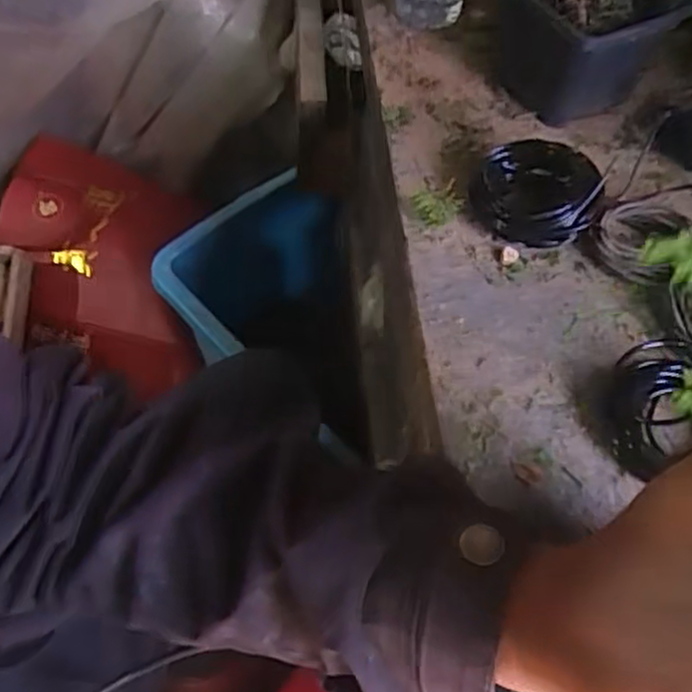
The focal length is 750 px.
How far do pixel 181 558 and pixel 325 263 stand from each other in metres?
0.736

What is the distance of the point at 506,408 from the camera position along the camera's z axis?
442 millimetres

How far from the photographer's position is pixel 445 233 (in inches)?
20.45

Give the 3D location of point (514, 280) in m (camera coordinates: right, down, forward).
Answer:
(0.113, -0.044, 0.504)

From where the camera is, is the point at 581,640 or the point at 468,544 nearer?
the point at 581,640

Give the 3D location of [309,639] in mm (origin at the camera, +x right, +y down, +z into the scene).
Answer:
(-13, 109, 276)

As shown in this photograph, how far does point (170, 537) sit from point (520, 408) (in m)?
0.232

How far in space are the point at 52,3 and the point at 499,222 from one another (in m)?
0.642

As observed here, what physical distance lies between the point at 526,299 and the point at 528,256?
0.127ft

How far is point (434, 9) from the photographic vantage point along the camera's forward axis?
0.669 metres

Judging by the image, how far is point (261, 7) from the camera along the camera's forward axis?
0.874 meters

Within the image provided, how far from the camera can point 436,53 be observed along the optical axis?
648 mm

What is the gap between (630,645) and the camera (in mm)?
197

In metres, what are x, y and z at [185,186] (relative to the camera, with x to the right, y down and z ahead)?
(-0.237, -0.236, 1.102)

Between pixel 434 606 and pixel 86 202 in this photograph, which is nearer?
pixel 434 606

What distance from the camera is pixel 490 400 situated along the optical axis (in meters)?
0.443

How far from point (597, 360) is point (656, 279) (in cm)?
8.2

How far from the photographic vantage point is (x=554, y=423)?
43.7cm

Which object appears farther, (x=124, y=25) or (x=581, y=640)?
(x=124, y=25)

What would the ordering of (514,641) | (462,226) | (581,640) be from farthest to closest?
(462,226) → (514,641) → (581,640)

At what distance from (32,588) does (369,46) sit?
0.529 m

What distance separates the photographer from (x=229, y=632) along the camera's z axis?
11.14 inches

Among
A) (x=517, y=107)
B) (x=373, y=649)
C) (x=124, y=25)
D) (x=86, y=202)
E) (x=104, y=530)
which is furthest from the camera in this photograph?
(x=86, y=202)
